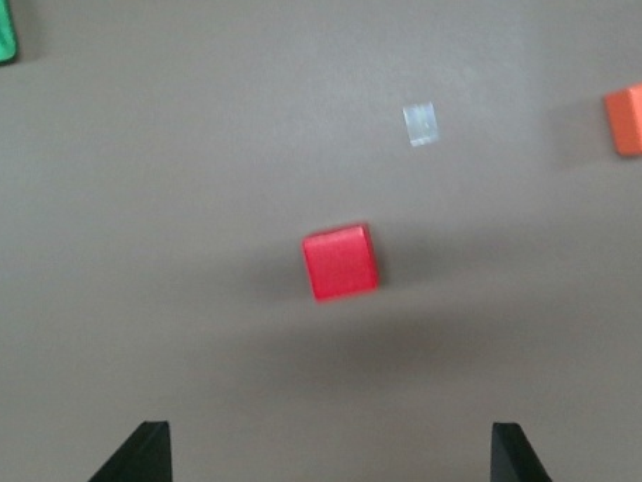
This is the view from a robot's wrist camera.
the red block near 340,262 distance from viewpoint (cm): 41.3
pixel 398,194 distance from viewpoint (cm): 44.6
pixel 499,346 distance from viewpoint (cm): 45.2
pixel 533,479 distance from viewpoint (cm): 11.6
